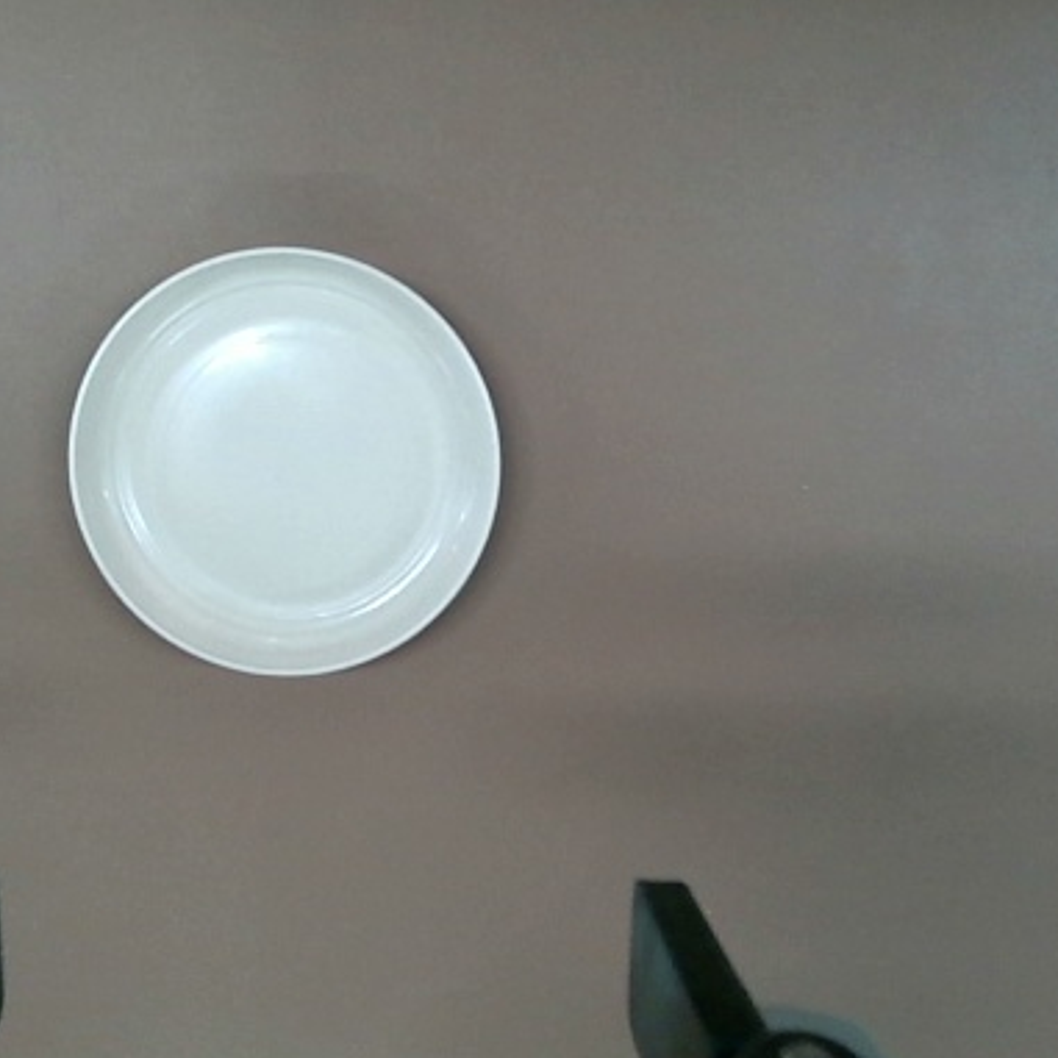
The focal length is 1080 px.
- What's the plate seen at (287,437)'s width?
1) 4.9 cm 2) 2.5 cm 3) 19.7 cm 4) 9.9 cm
- 3) 19.7 cm
